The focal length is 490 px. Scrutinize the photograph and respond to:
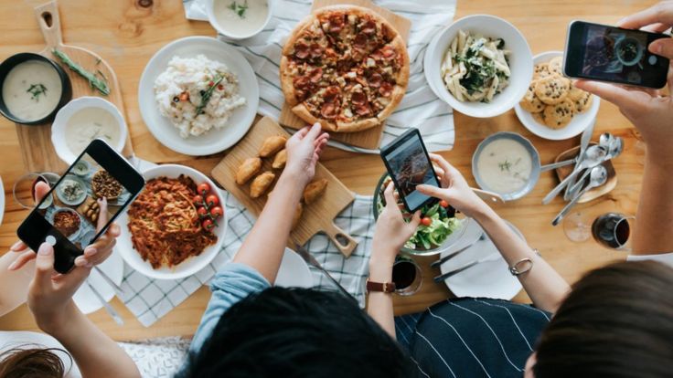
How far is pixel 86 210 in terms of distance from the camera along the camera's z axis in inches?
65.7

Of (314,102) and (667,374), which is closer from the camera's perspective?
(667,374)

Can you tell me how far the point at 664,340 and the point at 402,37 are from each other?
1.53m

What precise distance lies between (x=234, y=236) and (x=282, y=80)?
691 millimetres

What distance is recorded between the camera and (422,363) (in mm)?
1873

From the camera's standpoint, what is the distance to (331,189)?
2.11 m

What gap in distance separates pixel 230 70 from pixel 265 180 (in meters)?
0.49

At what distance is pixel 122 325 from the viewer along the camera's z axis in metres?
2.05

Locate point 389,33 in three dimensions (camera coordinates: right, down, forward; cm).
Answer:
(23, -67, 209)

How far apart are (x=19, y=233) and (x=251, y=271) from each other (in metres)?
0.75

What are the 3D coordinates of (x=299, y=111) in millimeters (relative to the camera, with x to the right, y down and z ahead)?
(-154, -321, 2033)

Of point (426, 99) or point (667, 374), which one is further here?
point (426, 99)

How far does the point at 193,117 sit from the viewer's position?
202cm

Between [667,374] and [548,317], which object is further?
[548,317]

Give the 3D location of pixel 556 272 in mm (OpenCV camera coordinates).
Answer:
(895, 341, 1990)

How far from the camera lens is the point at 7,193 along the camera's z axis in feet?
6.71

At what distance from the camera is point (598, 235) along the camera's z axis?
2.19 m

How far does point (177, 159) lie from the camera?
2.11 m

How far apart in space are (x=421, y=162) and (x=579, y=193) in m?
0.81

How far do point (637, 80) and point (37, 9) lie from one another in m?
2.35

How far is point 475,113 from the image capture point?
2043 mm
